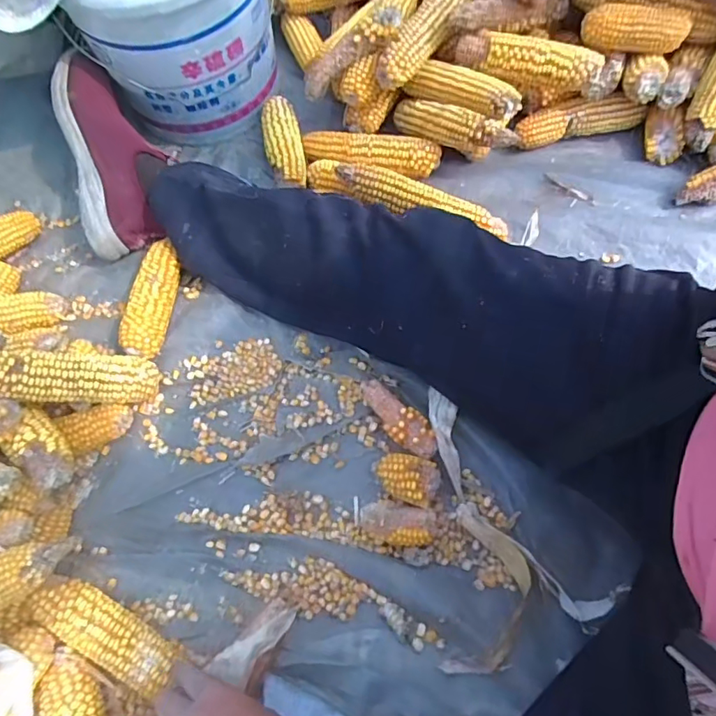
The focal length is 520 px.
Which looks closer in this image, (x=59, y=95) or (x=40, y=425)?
(x=40, y=425)

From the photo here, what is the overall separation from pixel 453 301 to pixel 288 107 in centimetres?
40.6

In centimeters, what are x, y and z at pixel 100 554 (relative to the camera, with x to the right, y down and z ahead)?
(-26.4, 20.1, 53.7)

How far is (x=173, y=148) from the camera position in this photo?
753mm

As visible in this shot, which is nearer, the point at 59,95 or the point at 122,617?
the point at 122,617

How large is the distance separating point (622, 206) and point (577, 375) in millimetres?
335

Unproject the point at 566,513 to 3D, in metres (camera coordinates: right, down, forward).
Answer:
(0.210, 0.157, 0.529)

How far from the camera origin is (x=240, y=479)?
0.566 m

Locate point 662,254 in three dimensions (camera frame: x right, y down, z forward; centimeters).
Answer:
(37.1, -12.6, 63.8)

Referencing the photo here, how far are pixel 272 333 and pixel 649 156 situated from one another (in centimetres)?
54.8

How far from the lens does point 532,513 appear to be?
0.529 metres

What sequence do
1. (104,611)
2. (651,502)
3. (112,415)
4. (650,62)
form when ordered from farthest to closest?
(650,62) > (112,415) > (104,611) > (651,502)

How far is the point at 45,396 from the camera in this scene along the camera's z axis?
50.2 centimetres

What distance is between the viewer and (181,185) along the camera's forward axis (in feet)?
2.027

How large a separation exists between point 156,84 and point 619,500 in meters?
0.680

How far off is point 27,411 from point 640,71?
2.584 feet

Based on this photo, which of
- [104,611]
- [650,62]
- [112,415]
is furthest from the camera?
[650,62]

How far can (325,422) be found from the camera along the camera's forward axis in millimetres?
579

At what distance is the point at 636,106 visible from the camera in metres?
0.681

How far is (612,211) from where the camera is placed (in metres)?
0.669

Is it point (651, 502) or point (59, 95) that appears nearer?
point (651, 502)

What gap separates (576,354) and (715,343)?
0.478 ft

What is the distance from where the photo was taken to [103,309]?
65.4 centimetres
